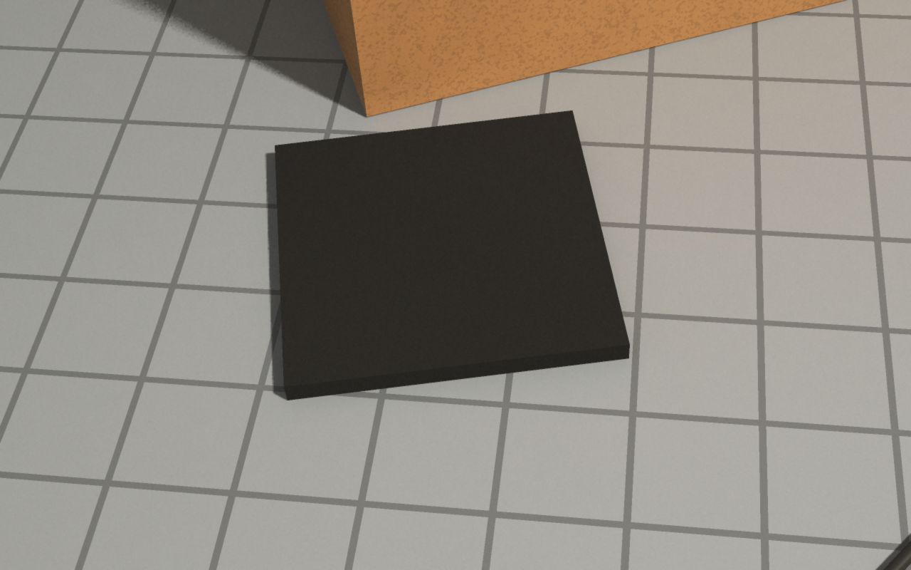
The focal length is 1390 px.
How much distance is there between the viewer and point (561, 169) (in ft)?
1.559

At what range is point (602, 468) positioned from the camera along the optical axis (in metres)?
0.405

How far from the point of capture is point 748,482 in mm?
399

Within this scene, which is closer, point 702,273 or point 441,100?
point 702,273

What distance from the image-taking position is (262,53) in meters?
0.534

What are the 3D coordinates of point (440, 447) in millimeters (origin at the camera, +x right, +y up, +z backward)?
(-4, -48, -413)

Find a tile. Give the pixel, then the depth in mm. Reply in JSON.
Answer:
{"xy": [441, 256], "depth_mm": 452}

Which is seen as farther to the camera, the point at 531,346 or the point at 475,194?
the point at 475,194

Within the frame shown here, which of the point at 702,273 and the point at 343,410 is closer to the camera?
the point at 343,410

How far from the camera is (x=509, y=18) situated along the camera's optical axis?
49.2 centimetres

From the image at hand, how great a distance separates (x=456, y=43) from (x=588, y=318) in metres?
0.121

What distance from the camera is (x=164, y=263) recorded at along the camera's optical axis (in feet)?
1.531

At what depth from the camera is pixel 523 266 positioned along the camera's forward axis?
1.469ft

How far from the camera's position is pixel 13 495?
41.0 centimetres

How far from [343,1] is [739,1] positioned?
149mm

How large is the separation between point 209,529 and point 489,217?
5.47 inches

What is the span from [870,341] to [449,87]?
17.7 cm

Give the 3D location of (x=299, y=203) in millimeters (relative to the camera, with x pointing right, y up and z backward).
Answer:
(-53, 28, -471)
